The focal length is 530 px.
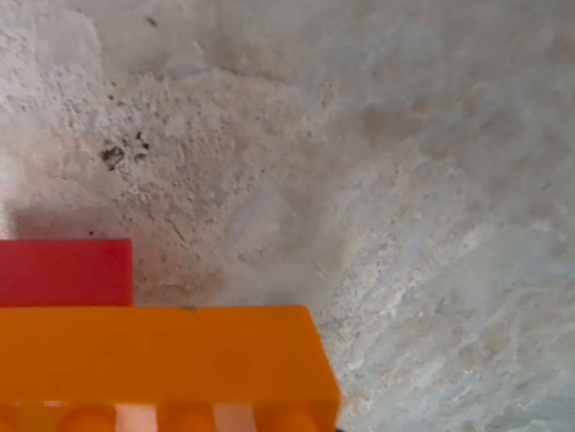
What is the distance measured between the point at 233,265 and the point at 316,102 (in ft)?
0.155

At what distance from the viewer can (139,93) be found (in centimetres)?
11.3

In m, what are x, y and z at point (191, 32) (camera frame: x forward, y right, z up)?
(0.110, -0.020, 0.036)

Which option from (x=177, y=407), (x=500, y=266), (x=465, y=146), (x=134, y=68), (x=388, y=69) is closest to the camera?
(x=177, y=407)

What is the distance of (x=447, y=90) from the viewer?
0.148m

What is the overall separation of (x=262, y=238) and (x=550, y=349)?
0.129m

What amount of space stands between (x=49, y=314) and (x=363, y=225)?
0.319 feet

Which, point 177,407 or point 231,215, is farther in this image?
point 231,215

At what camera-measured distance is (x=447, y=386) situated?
222mm

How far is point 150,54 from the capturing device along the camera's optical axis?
109mm

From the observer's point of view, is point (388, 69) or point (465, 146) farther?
point (465, 146)

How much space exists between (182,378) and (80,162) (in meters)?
0.055

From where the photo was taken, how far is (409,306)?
190 millimetres

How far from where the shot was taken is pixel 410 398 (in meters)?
0.218

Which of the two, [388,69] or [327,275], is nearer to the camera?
[388,69]

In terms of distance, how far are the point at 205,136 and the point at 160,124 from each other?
1.2 cm

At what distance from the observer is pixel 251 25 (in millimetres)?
115

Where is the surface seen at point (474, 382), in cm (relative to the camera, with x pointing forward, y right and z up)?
(22.7, 6.1, -5.3)

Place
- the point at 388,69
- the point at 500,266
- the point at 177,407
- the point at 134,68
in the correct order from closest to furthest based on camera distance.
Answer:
the point at 177,407 < the point at 134,68 < the point at 388,69 < the point at 500,266

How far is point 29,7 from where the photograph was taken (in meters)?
0.093

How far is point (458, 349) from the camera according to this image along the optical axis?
0.696 feet

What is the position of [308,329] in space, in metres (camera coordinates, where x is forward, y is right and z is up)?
(0.099, 0.002, -0.018)

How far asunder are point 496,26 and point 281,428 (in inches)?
4.04
